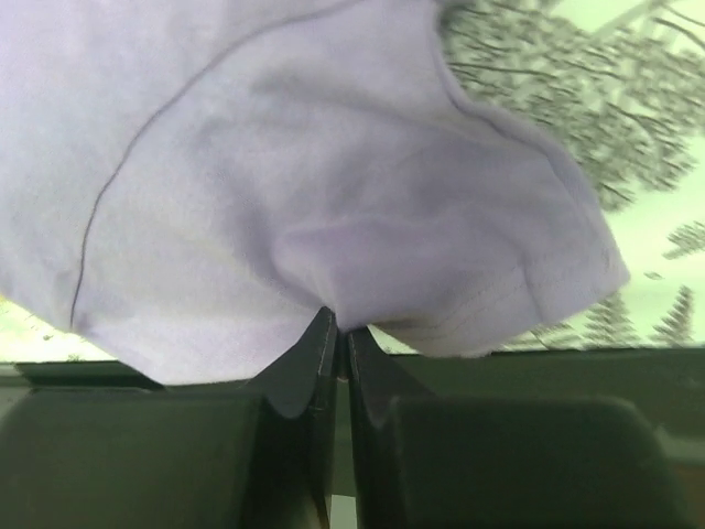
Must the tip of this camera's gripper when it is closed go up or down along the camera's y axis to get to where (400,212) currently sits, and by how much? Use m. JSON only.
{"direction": "up", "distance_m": 0.035}

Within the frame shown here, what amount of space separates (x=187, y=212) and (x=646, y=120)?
13.5 centimetres

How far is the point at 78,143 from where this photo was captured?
150 mm

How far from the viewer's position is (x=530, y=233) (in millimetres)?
121

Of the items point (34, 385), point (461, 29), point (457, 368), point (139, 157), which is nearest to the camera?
point (461, 29)

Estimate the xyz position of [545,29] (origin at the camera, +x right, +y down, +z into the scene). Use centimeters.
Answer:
(4.4, -5.2, 9.2)

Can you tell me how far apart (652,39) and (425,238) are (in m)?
0.070

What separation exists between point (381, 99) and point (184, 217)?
8.2 cm

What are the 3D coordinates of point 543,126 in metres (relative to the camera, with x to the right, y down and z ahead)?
(0.049, -0.035, 0.104)

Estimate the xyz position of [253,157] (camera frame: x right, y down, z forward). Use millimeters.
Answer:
(-28, -34, 132)

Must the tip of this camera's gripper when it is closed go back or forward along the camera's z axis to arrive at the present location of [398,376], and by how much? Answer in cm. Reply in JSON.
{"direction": "back", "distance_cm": 6.0}

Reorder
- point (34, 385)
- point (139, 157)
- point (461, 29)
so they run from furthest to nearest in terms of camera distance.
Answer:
point (34, 385)
point (139, 157)
point (461, 29)

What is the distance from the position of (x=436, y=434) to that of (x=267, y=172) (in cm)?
11.5

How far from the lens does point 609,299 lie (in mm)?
129

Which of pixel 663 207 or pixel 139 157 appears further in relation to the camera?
pixel 139 157

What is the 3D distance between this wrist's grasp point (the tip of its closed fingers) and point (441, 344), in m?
0.037

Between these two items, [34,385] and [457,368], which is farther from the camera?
[34,385]

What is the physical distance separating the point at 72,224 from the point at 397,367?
0.151 m

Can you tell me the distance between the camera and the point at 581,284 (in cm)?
12.6

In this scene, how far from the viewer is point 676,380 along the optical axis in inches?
5.56

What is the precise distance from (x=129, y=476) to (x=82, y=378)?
0.283m

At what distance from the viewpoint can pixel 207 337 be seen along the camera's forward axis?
0.625 feet

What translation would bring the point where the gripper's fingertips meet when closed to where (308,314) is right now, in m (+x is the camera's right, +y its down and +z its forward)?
(-0.012, -0.001, 0.013)

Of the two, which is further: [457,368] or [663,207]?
[457,368]

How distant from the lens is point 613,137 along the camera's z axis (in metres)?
0.101

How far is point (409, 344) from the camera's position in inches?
6.23

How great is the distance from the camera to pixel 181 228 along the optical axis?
0.156 meters
